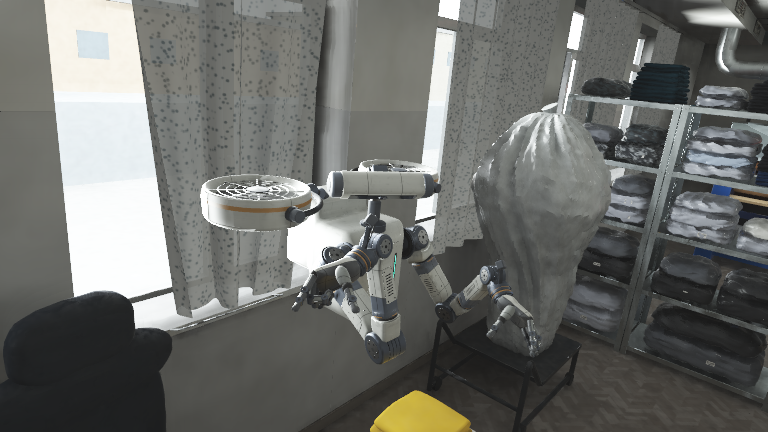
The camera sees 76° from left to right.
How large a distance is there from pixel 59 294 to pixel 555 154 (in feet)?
7.162

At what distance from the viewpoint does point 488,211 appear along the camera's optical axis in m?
2.694

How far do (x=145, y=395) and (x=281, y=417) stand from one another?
1.064 meters

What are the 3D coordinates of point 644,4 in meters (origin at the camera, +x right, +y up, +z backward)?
(2.475, 2.009, -4.656)

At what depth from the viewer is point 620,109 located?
16.762 ft

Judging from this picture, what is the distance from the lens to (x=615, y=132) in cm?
354.1

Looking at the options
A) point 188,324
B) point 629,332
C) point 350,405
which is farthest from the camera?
point 629,332

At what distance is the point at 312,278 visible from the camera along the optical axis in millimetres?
1011

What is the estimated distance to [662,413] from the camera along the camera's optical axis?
298.7 centimetres

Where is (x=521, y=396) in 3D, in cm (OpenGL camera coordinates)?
(71.2, -93.4, -253.7)

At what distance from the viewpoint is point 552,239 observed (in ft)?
8.380

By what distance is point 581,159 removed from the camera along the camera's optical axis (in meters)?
2.480

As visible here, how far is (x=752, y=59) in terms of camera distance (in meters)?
7.072

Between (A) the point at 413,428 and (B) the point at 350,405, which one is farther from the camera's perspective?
(B) the point at 350,405

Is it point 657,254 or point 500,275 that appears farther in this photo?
point 657,254

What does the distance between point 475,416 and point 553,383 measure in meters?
0.694

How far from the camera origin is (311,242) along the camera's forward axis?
148.9 centimetres

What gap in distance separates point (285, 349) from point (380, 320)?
123.5 centimetres

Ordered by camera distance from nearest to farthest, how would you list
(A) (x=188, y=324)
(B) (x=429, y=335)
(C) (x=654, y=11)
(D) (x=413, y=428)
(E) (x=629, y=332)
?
(D) (x=413, y=428) < (A) (x=188, y=324) < (B) (x=429, y=335) < (E) (x=629, y=332) < (C) (x=654, y=11)

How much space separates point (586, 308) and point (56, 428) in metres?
3.528

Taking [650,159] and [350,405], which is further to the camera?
[650,159]

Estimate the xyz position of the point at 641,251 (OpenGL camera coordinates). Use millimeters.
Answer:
(1798, -248, -3422)

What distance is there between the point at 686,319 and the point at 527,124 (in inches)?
76.29
